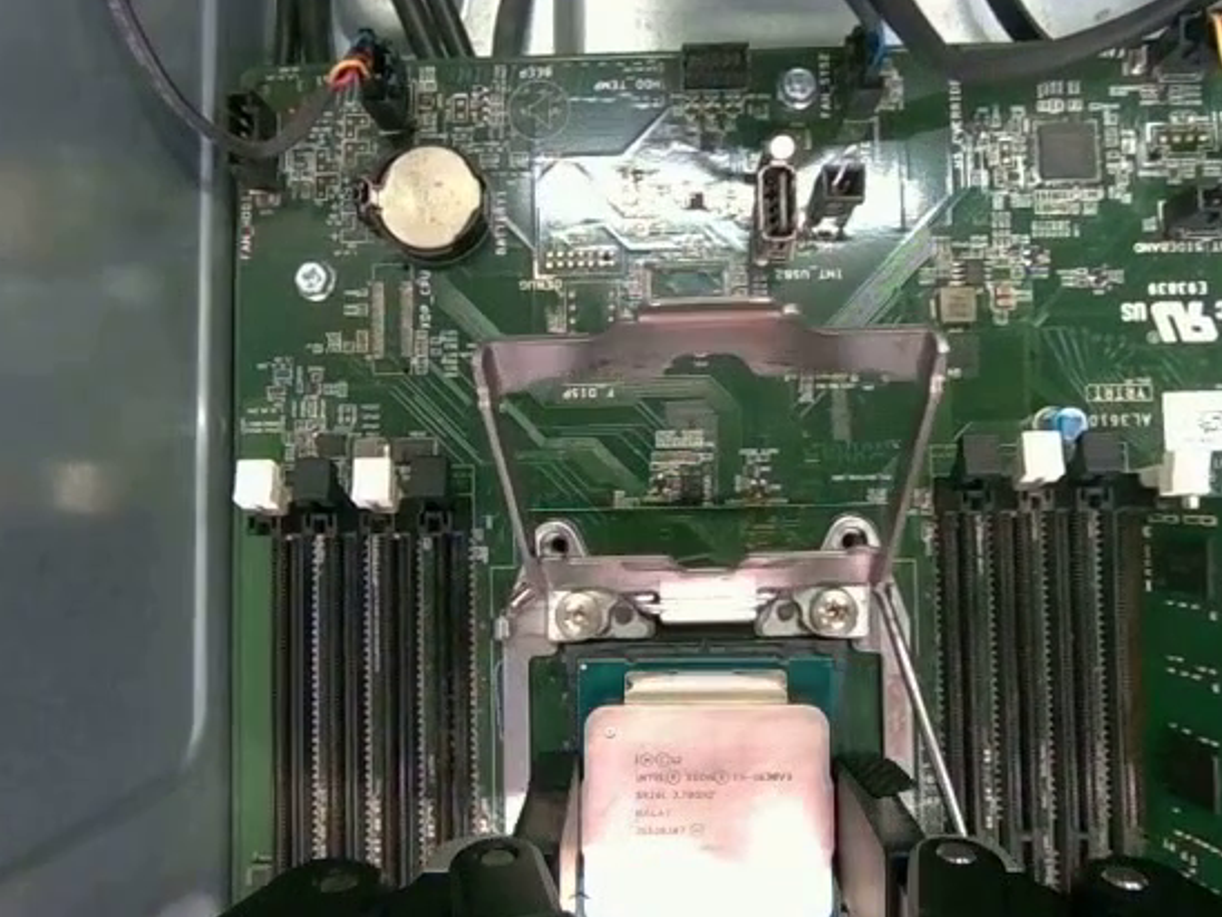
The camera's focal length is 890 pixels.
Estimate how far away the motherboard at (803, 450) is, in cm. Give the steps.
True span: about 14.0 cm
Endpoints: (803, 50), (803, 804)
Span in pixels = 804 - 50 = 754 px
Distance = focal length * true span / span in pixels = 890 * 14.0 / 754 = 16.5 cm
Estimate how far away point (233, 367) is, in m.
0.172
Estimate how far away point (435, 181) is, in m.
0.166
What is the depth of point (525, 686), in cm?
16.4
